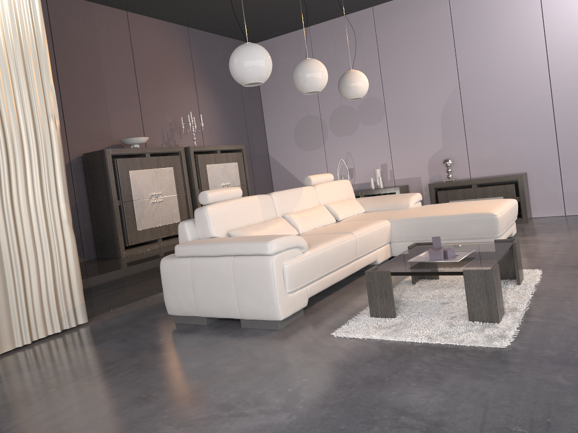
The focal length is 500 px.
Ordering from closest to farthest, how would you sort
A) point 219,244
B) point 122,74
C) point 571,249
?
point 219,244, point 571,249, point 122,74

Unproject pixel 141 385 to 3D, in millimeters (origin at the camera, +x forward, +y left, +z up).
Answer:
(2338, 690, -909)

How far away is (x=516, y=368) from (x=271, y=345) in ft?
3.95

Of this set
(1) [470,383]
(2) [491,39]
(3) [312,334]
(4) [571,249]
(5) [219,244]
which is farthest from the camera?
(2) [491,39]

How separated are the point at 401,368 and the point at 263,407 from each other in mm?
618

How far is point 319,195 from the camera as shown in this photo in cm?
475

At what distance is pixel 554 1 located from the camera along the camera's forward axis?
563 centimetres

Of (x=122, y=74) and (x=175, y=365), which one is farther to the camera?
(x=122, y=74)

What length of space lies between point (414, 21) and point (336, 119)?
167 cm

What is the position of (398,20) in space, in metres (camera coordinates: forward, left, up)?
(6.59, -1.45, 2.27)

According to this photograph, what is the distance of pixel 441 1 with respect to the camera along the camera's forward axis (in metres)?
6.28

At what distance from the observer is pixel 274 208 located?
4.09 metres

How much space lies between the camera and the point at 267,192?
777cm

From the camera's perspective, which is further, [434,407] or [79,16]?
[79,16]

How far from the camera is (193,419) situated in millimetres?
1931

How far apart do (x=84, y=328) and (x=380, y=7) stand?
17.7 ft

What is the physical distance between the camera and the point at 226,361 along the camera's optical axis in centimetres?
252

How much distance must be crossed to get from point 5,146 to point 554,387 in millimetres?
3328

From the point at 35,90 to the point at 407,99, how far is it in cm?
461

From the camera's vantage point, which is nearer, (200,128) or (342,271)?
(342,271)

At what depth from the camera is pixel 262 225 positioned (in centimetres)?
372

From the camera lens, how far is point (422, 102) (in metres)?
6.53

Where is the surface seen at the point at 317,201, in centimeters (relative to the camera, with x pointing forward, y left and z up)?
(468, -27, -9)
